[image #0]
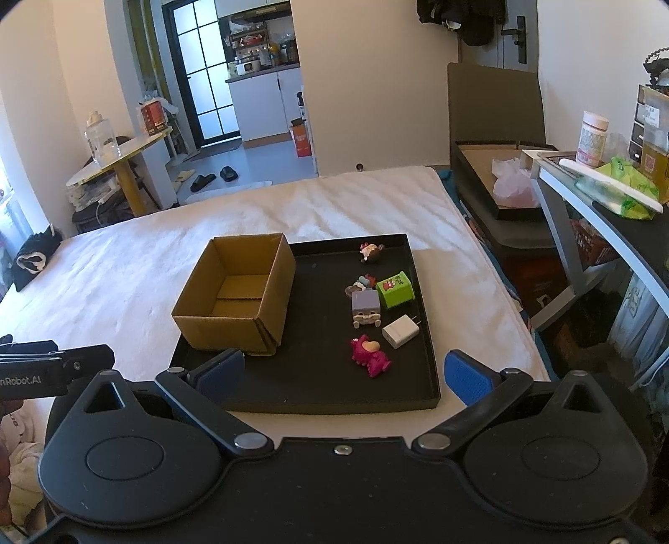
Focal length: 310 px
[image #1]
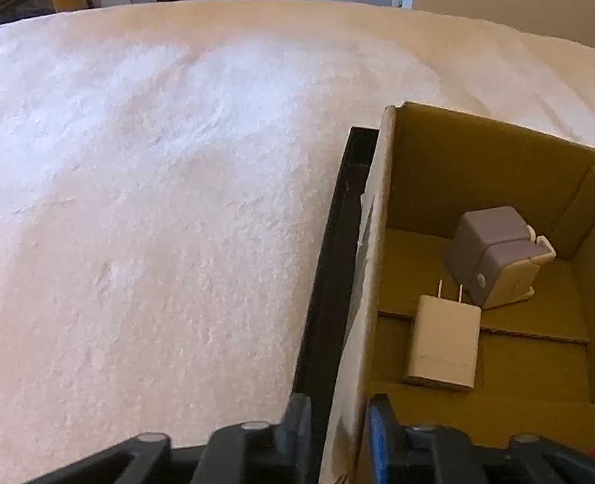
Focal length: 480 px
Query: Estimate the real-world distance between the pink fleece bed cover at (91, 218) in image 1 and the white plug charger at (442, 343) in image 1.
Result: about 10.6 inches
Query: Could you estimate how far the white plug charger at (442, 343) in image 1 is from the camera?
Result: about 9.3 inches
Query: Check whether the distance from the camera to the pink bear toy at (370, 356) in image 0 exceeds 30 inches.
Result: no
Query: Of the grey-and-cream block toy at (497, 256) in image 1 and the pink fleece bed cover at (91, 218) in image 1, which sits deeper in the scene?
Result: the pink fleece bed cover
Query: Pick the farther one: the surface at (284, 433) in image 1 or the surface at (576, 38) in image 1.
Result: the surface at (576, 38) in image 1
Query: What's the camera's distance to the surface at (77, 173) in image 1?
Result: about 15.2 inches
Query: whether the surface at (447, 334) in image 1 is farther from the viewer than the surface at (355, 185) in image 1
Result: no
